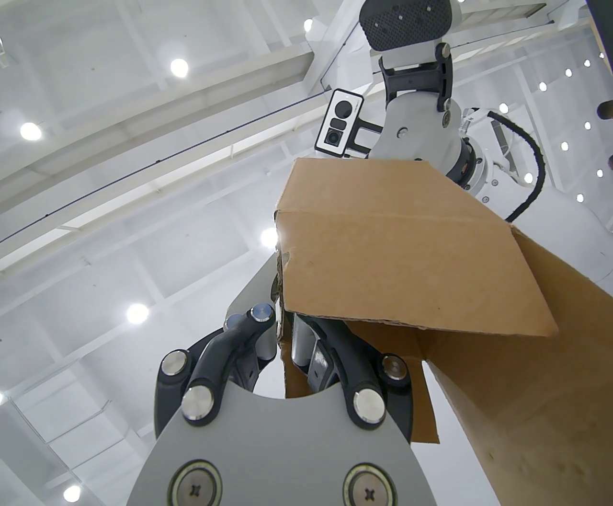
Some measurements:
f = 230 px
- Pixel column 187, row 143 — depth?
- 3.4 meters
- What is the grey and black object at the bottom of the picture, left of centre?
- It is a robot gripper with dark jointed fingers.
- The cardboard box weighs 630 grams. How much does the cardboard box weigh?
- 630 grams
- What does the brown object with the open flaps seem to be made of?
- Cardboard
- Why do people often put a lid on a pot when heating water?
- A lid keeps the heat in, so the water boils faster and uses less energy.
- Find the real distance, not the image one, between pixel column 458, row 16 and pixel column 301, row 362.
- 0.2 meters
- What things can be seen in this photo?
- There is a cardboard box, a gripper, part of another robot arm with a camera-like device, a black cable, and a white ceiling with lights.
